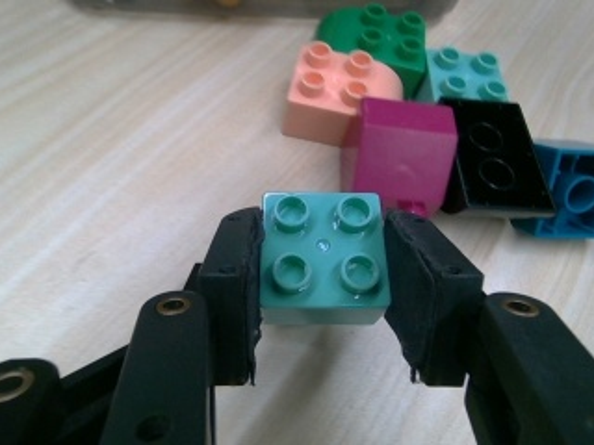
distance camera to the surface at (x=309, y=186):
15.3 centimeters
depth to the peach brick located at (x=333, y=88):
15.2 centimeters
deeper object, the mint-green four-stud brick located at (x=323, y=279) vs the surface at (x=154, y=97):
the surface at (x=154, y=97)
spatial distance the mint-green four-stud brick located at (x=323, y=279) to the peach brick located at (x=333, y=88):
8.6 centimeters
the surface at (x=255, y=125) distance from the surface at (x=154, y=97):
4.3 centimeters
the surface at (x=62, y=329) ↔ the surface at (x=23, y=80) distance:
10.6 centimeters
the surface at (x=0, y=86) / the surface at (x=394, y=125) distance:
15.3 centimeters
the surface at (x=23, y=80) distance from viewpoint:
15.9 centimeters
